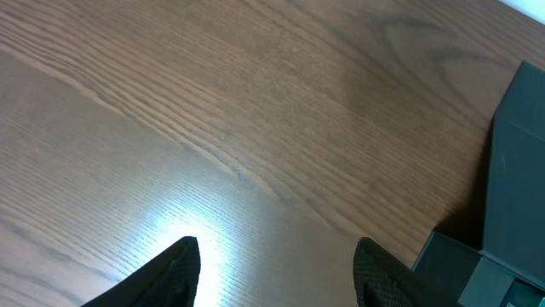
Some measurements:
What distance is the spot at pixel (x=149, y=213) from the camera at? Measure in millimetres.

Approx. 346 millimetres.

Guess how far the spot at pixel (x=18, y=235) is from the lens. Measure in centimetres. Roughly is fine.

Approx. 35 centimetres.

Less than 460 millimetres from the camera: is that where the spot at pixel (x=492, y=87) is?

Yes.

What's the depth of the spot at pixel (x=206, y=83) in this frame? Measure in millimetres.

Approx. 346 millimetres.

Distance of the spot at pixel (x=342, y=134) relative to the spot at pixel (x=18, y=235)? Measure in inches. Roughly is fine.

Approx. 17 inches.

